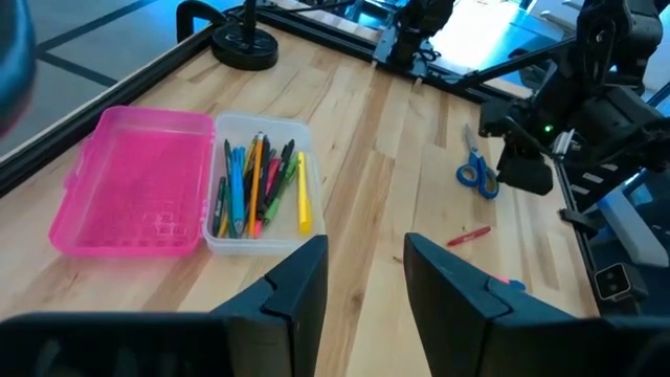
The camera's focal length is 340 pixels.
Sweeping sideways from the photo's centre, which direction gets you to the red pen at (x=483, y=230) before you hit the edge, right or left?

right

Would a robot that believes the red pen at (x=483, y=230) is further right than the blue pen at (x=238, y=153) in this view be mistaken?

no

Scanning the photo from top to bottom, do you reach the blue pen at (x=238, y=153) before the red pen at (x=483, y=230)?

yes

